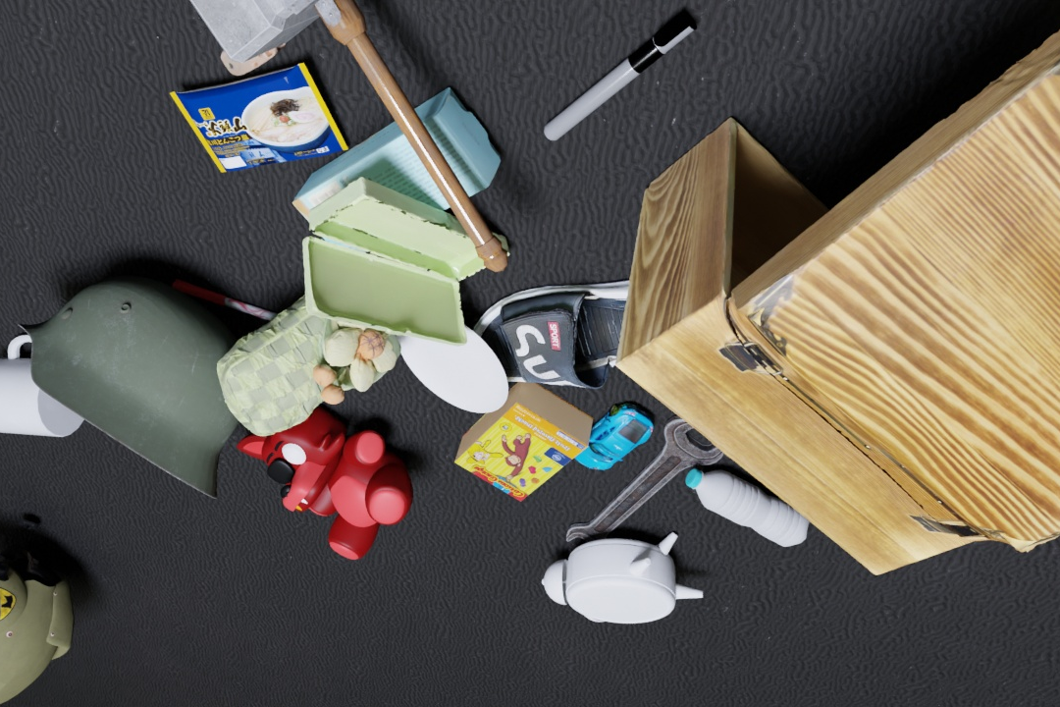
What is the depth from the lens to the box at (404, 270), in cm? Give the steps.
Opposite edges: (308, 218), (485, 266)
Real size across the line of sight ≈ 15.4 cm
Apparent size = sqrt((485 - 308)^2 + (266 - 218)^2) = 183 px
Focal length ≈ 900 px
Depth = focal length * real size / apparent size = 900 * 15.4 / 183 = 75.7 cm
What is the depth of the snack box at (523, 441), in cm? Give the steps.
Opposite edges: (484, 481), (565, 400)
Real size across the line of sight ≈ 12.2 cm
Apparent size = sqrt((565 - 484)^2 + (481 - 400)^2) = 115 px
Depth = focal length * real size / apparent size = 900 * 12.2 / 115 = 95.5 cm
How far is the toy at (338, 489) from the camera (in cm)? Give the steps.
Opposite edges: (249, 435), (363, 556)
Real size across the line of sight ≈ 18.9 cm
Apparent size = sqrt((363 - 249)^2 + (556 - 435)^2) = 166 px
Depth = focal length * real size / apparent size = 900 * 18.9 / 166 = 102.5 cm
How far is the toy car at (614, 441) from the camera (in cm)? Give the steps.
Opposite edges: (584, 466), (643, 410)
Real size across the line of sight ≈ 8.4 cm
Apparent size = sqrt((643 - 584)^2 + (466 - 410)^2) = 81 px
Depth = focal length * real size / apparent size = 900 * 8.4 / 81 = 93.3 cm
